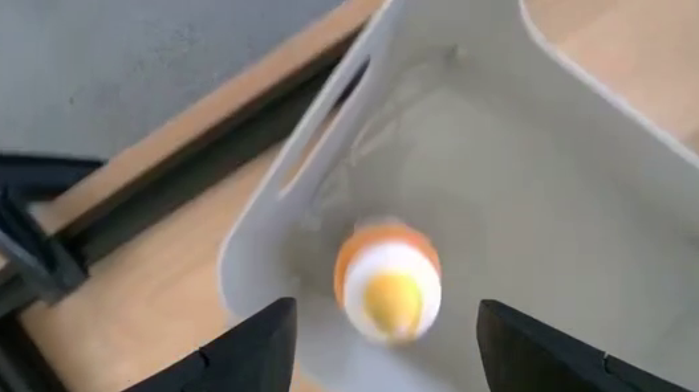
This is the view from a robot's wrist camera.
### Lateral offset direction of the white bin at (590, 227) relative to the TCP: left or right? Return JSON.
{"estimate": "right"}

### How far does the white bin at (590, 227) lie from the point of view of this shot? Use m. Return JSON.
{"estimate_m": 0.204}

